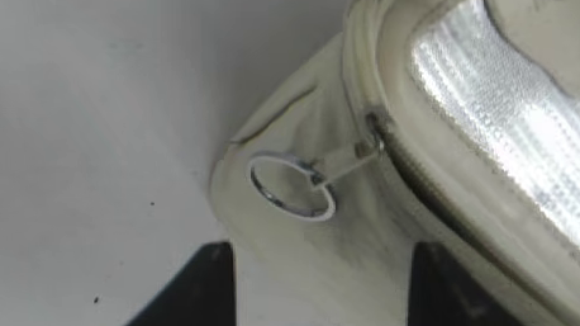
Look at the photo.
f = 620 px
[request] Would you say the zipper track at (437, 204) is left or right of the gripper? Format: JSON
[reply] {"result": "right"}
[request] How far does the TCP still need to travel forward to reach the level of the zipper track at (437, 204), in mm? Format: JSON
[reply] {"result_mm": 41}
